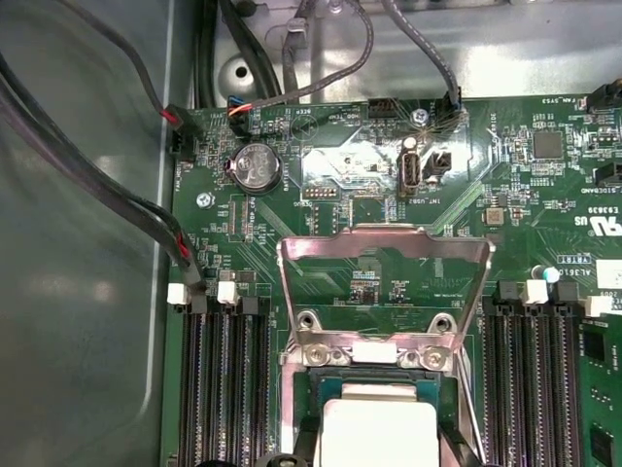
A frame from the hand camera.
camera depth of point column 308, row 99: 0.184m.
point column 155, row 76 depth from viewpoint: 0.166m.
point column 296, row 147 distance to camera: 0.171m.
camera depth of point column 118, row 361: 0.141m.
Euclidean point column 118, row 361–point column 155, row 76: 0.118m.
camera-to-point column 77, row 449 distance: 0.121m.
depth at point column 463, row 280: 0.157m.
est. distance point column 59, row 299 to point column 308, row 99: 0.132m.
